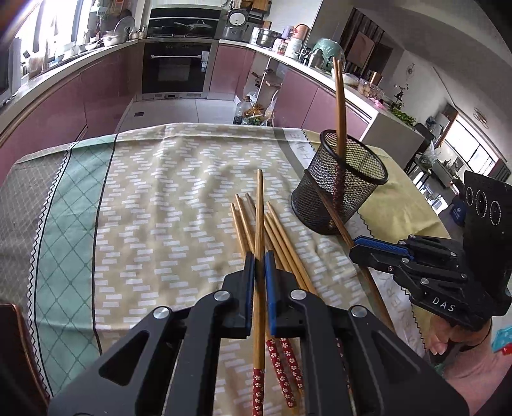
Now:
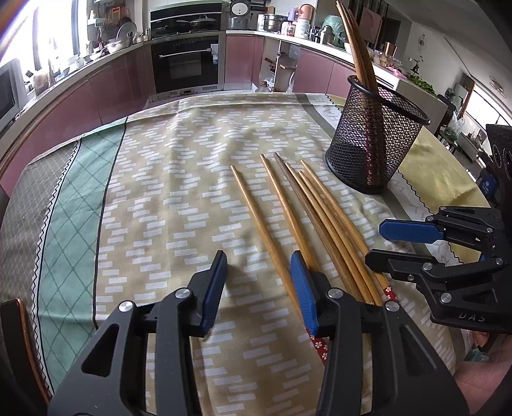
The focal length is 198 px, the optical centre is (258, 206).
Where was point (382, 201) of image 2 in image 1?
[336, 241]
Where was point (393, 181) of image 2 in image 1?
[350, 222]
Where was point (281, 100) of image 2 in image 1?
[260, 134]
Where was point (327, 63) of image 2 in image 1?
[311, 87]
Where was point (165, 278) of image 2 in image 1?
[154, 297]
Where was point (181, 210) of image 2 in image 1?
[166, 241]
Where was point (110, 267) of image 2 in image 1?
[106, 285]
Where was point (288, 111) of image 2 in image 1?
[264, 147]
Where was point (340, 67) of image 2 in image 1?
[323, 93]
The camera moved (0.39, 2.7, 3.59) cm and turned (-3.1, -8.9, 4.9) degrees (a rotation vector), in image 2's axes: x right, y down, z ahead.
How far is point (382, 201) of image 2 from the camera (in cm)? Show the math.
In image 1: (336, 241)
Lens distortion: too large to triangulate
Depth by eye ≈ 17.9 cm
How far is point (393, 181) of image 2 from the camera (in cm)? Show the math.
In image 1: (350, 222)
Lens distortion: too large to triangulate
Depth by eye ≈ 20.2 cm
